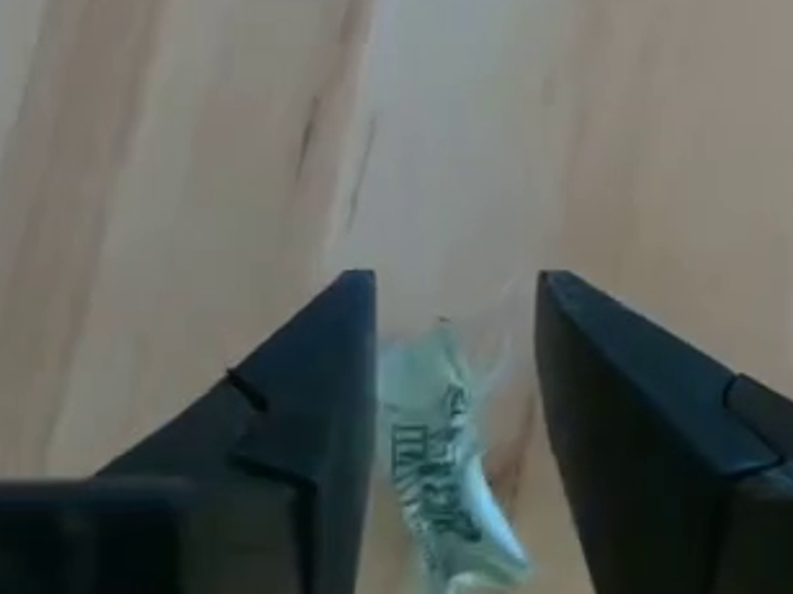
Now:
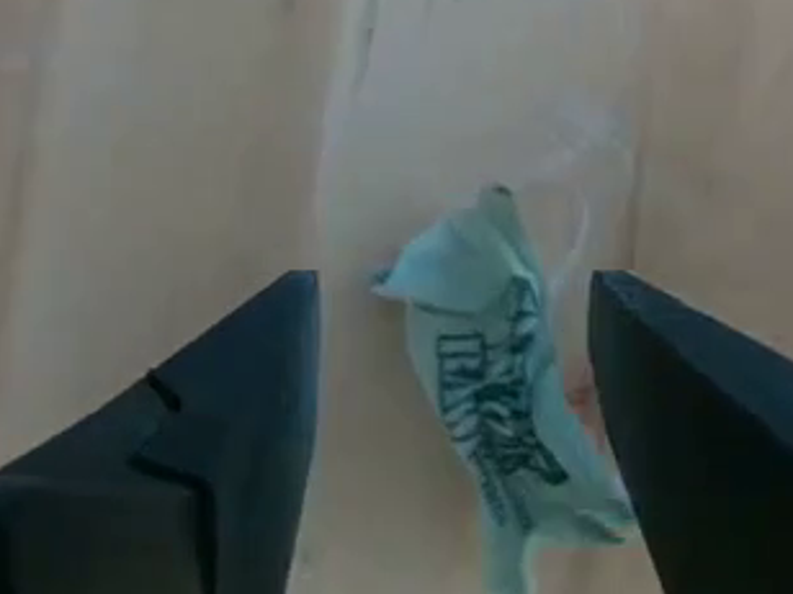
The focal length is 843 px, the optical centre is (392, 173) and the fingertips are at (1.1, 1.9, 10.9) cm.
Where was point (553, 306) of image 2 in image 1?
[479, 407]
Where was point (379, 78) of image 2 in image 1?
[362, 229]
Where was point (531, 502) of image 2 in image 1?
[454, 555]
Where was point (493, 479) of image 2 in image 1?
[428, 536]
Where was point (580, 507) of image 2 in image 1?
[490, 559]
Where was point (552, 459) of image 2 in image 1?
[471, 523]
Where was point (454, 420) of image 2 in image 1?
[402, 488]
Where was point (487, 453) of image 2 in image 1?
[425, 516]
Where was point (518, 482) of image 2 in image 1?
[446, 540]
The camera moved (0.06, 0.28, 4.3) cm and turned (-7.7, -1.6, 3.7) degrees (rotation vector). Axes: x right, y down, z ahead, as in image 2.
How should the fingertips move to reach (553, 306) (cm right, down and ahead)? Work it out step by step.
Same point in image 1: (479, 407)
Lens distortion: small
With the camera's turn undone = (479, 407) rotated by (7.7, 1.6, -3.7) degrees = (511, 283)
Disparity in x = 511 - 553 = -42 px
Pixels from centre = 511 - 392 = 119 px
Depth = (focal length · move right - pixels from centre · move ahead) / disparity = (843 · 0.06 - 119 · 4.3) / (-42) = (50.58 - 511.7) / (-42) = -461.12 / (-42) = 11.0 cm
Right of the camera = (x - centre x) · depth / focal length = (553 - 392) · 11.0 / 843 = 2.1 cm
Down from the camera = (y - centre y) · depth / focal length = (306 - 173) · 11.0 / 843 = 1.7 cm
From the fingertips = (right, down, depth) - fingertips = (2.1, 1.7, 11.0) - (1.1, 1.9, 10.9) = (1.0, -0.2, 0.1) cm
Between the fingers? yes
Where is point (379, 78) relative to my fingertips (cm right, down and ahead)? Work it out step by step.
Same point in image 1: (362, 229)
Lens distortion: small
With the camera's turn undone = (362, 229) rotated by (7.7, 1.6, -3.7) degrees = (386, 117)
Disparity in y = 117 - 78 = 39 px
Pixels from centre = 117 - 173 = -56 px
Depth = (focal length · move down - pixels from centre · move ahead) / disparity = (843 · 0.28 - (-56) · 4.3) / 39 = (236.04 - (-240.8)) / 39 = 476.84 / 39 = 12.2 cm
Right of the camera = (x - centre x) · depth / focal length = (379 - 392) · 12.2 / 843 = -0.2 cm
Down from the camera = (y - centre y) · depth / focal length = (78 - 173) · 12.2 / 843 = -1.4 cm
From the fingertips = (right, down, depth) - fingertips = (-0.2, -1.4, 12.2) - (1.1, 1.9, 10.9) = (-1.3, -3.3, 1.3) cm
Between the fingers? no
